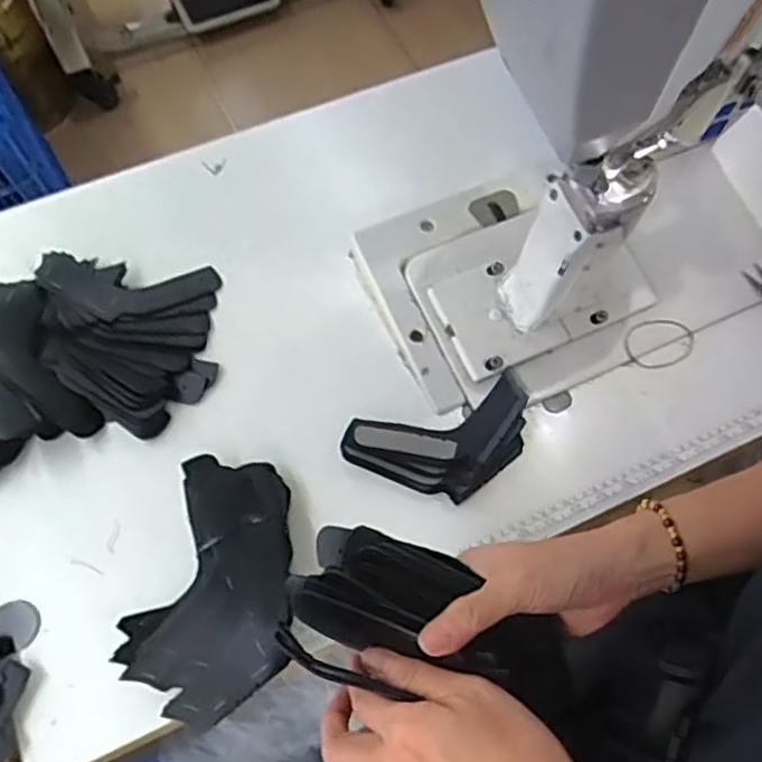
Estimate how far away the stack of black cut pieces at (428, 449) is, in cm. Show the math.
Edges: (342, 456), (528, 398)
True size ≈ 17.0 cm
Size in pixels = sqrt((528 - 342)^2 + (456 - 398)^2) = 195 px
Focal length ≈ 700 px
Depth = focal length * true size / size in pixels = 700 * 17.0 / 195 = 61.0 cm
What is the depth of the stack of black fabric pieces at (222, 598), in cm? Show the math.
Edges: (274, 466), (171, 720)
True size ≈ 21.5 cm
Size in pixels = sqrt((274 - 171)^2 + (720 - 466)^2) = 274 px
Depth = focal length * true size / size in pixels = 700 * 21.5 / 274 = 54.9 cm
